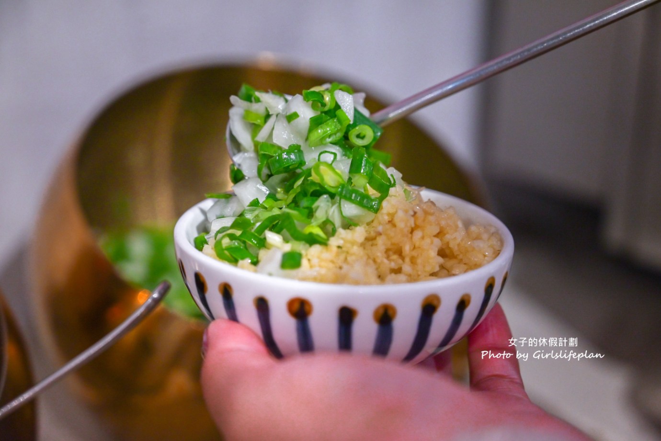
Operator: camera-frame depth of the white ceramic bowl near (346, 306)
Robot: 22.9 centimeters
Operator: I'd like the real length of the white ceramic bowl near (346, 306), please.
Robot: 10.1 centimeters
